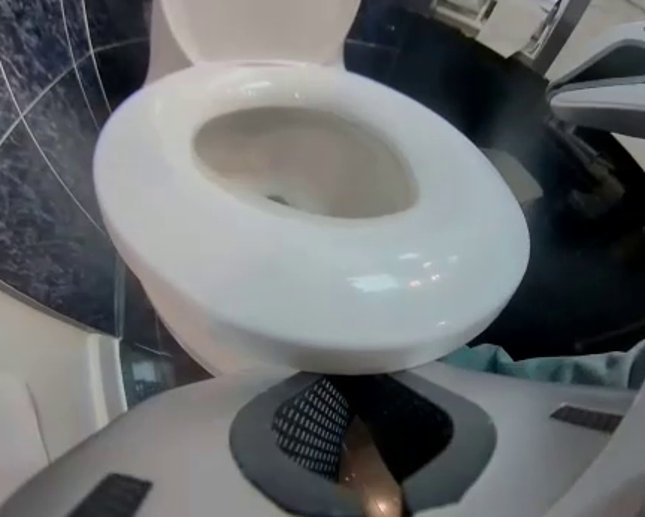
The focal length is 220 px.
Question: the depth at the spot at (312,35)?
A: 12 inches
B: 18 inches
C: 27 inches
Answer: A

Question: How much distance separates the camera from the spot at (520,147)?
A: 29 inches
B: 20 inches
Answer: B

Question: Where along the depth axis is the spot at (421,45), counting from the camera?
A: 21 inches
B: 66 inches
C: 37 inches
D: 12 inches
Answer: A

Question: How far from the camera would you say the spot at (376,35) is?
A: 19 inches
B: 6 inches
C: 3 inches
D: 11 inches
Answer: A

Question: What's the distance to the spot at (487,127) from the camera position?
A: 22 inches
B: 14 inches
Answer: A

